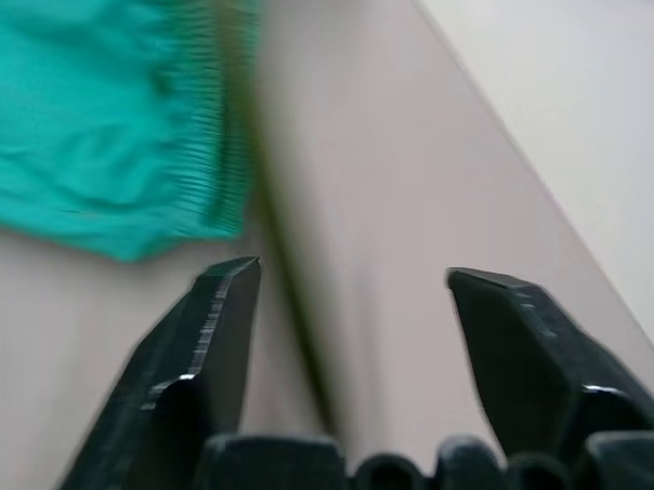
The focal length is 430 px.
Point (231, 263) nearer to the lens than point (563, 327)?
No
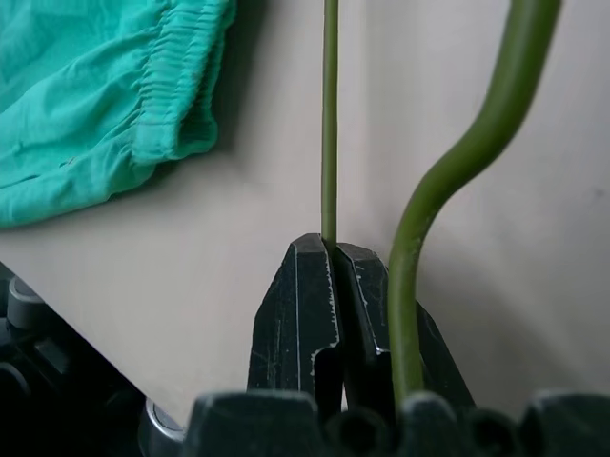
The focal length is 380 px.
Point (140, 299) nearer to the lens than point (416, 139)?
No
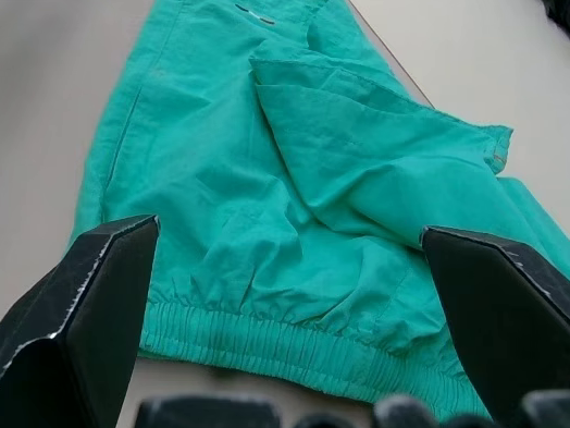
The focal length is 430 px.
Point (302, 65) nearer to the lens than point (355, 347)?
No
